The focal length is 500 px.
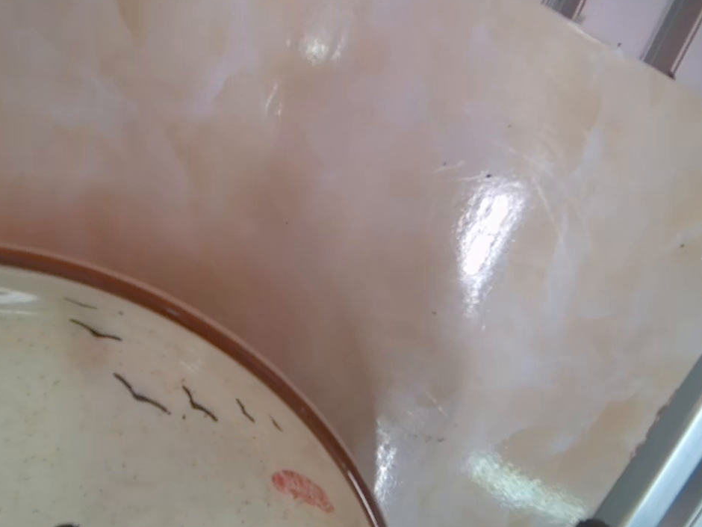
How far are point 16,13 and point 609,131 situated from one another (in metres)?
0.136

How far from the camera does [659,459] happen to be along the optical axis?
0.146 m

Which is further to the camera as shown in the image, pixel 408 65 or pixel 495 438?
pixel 495 438

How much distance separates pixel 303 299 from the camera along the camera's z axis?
126mm

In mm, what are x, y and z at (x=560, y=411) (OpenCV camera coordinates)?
(56, 37, 139)

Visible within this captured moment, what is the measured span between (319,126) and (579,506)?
0.406 ft

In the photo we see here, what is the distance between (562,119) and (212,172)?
0.082 meters

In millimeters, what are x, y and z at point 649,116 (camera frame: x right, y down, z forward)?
(68, -32, 120)

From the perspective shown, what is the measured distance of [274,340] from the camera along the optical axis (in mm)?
129

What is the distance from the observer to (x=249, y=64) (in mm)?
111

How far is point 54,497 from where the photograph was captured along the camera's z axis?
13.2cm

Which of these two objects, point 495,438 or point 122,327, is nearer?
point 122,327

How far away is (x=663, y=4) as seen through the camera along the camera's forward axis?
12.8cm

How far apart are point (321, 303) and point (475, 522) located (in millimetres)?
77

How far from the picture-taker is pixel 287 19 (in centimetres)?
11.0

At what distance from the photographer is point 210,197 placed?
0.388 ft

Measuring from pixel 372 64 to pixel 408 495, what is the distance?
0.355 feet

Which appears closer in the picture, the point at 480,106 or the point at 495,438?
the point at 480,106

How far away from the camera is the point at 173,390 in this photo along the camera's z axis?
0.124 metres

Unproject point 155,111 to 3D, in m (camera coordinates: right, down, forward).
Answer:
(-0.045, -0.033, 0.113)
